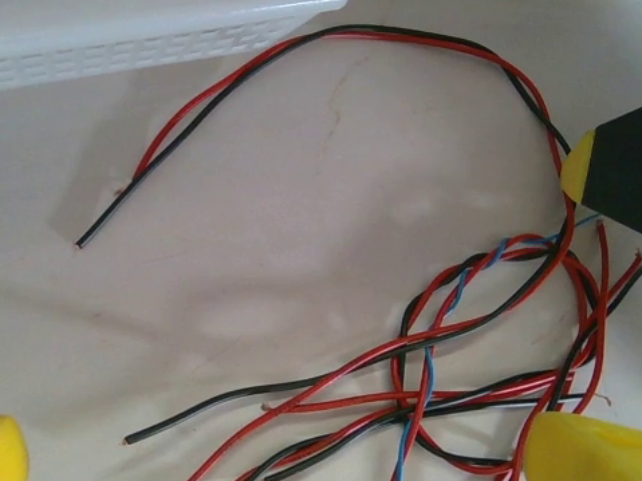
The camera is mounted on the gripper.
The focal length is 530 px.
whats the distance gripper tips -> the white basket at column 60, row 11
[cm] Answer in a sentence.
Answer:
The white basket at column 60, row 11 is 10.5 cm away.
